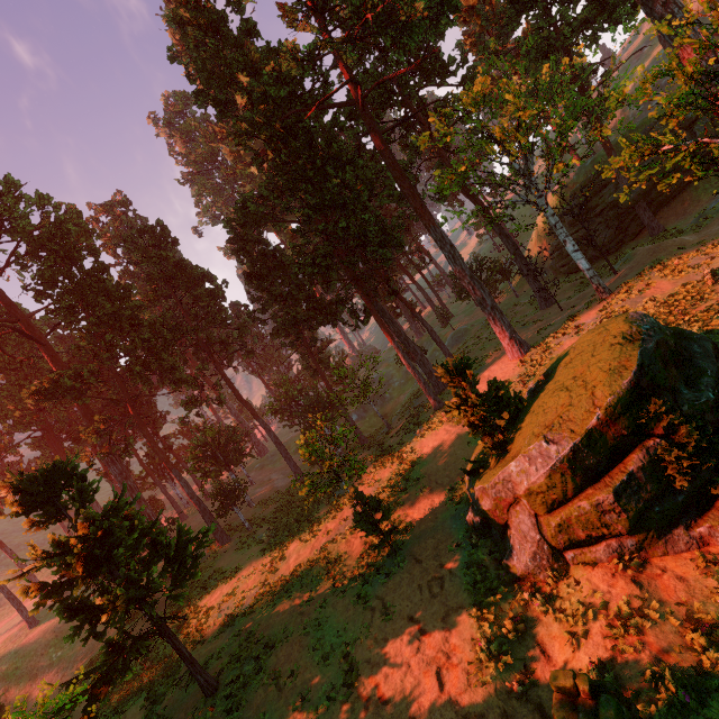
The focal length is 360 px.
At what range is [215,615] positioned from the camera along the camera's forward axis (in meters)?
20.0

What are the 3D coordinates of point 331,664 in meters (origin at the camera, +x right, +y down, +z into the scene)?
(-0.98, 10.84, 12.78)

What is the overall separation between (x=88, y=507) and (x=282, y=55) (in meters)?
27.6

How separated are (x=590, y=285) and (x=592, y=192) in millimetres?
10001

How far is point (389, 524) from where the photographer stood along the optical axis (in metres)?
18.2

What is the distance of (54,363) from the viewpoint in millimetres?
33438

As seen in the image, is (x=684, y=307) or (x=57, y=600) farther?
(x=684, y=307)

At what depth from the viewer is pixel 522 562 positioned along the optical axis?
1125 centimetres

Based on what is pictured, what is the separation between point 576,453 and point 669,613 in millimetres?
3866

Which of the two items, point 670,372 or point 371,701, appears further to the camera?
point 371,701

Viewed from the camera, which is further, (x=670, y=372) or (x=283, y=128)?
(x=283, y=128)

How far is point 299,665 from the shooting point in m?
13.5

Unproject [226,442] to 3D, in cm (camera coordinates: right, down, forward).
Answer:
(-1285, 797, 3469)

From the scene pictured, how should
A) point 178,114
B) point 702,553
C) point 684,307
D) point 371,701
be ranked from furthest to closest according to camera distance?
point 178,114 > point 684,307 > point 371,701 > point 702,553

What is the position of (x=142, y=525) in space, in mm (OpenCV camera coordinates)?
(-9316, 7101, 15406)

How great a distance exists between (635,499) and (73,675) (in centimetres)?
3843

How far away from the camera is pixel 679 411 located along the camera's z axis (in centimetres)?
855

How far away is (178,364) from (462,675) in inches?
1134

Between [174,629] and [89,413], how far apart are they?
2168 cm

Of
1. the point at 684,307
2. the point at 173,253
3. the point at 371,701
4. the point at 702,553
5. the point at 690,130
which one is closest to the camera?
the point at 702,553

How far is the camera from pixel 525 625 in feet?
34.0

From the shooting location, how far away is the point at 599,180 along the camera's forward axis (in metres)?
32.3

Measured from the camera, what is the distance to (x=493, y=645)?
999 centimetres
